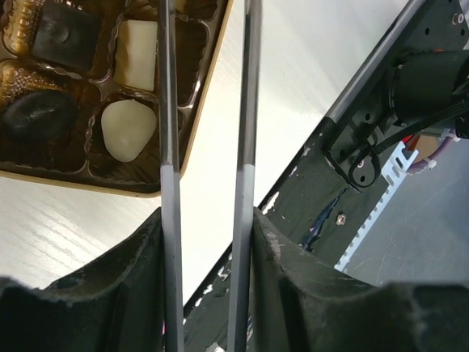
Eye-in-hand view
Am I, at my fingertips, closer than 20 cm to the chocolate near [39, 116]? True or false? true
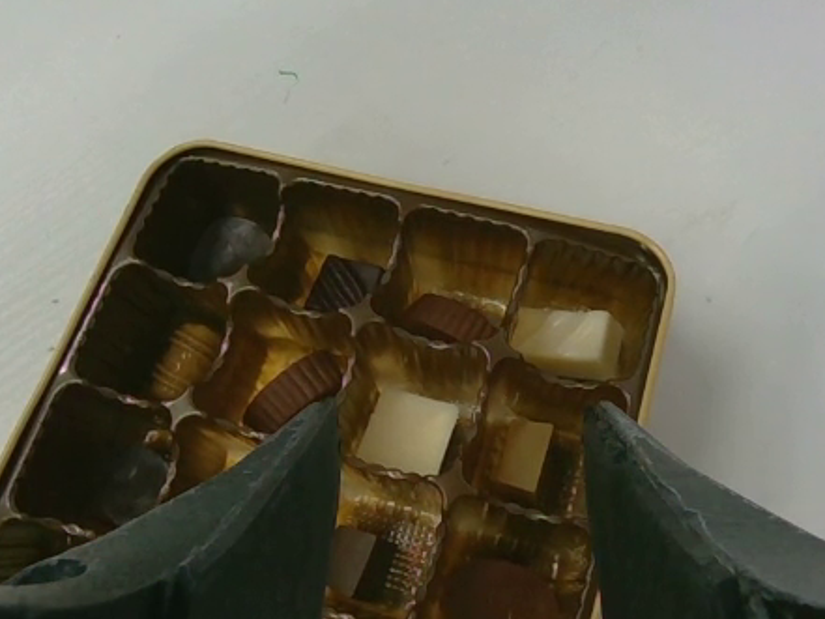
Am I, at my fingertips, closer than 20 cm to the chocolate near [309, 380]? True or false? true
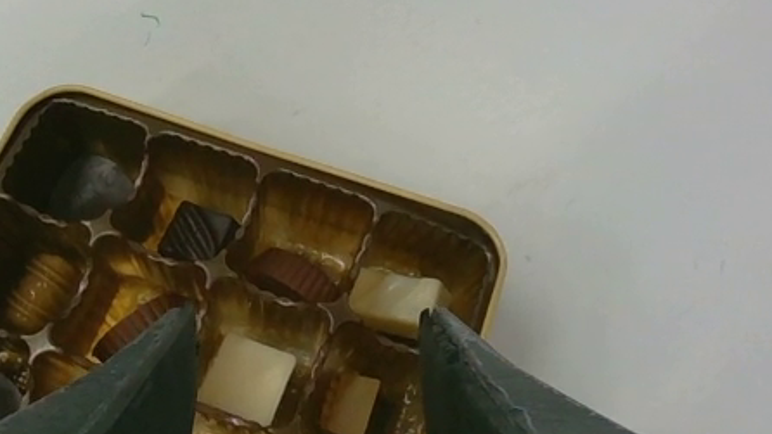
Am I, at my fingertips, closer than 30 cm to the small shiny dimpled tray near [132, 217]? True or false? true
